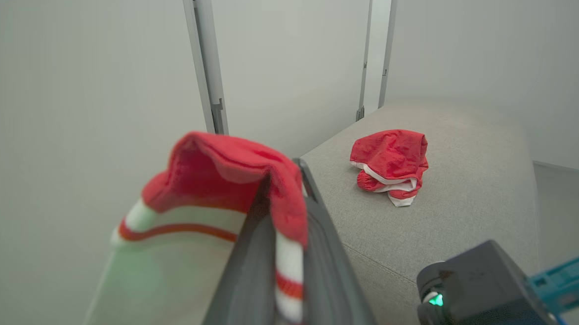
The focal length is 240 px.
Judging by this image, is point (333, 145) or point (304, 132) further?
point (304, 132)

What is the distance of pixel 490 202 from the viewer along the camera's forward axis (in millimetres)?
458

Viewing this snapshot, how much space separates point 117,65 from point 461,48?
1367 mm

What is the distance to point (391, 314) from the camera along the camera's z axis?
37.4 centimetres

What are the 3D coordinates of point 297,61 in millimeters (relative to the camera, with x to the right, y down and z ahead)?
(31, -395, 921)

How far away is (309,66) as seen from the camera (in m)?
0.99

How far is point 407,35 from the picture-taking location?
1.21 m

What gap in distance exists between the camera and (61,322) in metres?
0.52

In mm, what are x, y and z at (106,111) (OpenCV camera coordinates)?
(-376, -105, 488)

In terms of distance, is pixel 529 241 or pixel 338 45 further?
pixel 338 45

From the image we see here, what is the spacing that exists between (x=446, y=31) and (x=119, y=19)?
131.7 cm

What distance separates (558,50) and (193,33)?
1385mm

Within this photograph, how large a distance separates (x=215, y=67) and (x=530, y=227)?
0.79 meters

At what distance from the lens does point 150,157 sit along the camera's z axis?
1.931 feet

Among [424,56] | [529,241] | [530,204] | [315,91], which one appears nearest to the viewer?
[529,241]

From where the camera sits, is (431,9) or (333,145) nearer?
(333,145)

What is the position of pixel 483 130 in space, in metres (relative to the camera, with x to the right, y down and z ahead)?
(0.652, -0.107, 0.778)

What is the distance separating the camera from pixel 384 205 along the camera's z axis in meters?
0.47

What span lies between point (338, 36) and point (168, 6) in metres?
0.81

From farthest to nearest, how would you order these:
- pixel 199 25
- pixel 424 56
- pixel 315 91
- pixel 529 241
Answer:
1. pixel 424 56
2. pixel 315 91
3. pixel 199 25
4. pixel 529 241

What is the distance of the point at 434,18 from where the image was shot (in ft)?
3.63

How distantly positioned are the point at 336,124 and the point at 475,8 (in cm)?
82.1

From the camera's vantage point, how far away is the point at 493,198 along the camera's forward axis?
47.1 cm
